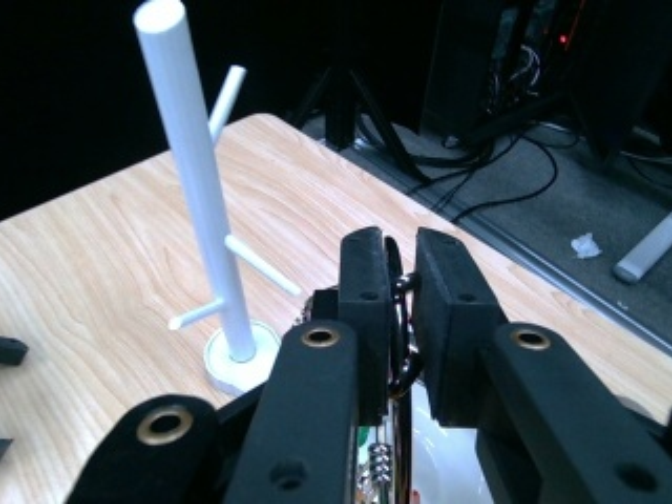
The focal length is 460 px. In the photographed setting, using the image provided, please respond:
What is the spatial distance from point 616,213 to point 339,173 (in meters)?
1.283

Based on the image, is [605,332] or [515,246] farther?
[515,246]

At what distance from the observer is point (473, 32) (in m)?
1.355

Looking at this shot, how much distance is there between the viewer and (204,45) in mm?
1143

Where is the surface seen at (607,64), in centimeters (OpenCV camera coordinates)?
(86.0, -59.5, 138.8)

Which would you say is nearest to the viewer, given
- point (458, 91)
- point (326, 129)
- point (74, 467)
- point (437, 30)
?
point (74, 467)

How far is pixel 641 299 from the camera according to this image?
3.936 feet

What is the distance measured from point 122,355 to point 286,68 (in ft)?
3.968

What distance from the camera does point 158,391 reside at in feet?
1.154

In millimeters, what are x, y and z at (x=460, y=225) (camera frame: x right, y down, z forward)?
(395, -83, 1420)

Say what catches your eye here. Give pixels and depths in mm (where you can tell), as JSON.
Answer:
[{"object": "peg stand", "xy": [200, 200], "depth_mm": 243}, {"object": "white bowl", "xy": [442, 450]}, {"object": "thin metal ring", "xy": [400, 316]}]

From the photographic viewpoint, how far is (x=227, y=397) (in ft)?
1.139

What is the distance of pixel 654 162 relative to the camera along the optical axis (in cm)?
157.9

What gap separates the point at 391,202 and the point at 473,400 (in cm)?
42.8

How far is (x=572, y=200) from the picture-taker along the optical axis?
148.6cm

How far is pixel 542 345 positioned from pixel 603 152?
160.4 centimetres

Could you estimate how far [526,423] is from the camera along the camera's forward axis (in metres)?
0.058
